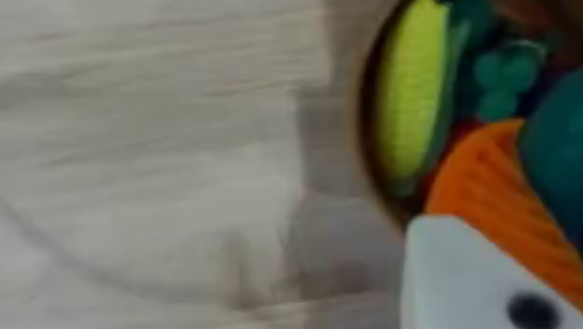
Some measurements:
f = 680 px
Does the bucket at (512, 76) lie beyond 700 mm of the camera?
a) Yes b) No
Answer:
b) No
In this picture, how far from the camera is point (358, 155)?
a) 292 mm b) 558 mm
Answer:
a) 292 mm
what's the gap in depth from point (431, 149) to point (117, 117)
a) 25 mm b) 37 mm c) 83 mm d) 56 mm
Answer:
c) 83 mm
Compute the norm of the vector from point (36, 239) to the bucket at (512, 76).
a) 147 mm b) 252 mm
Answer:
b) 252 mm
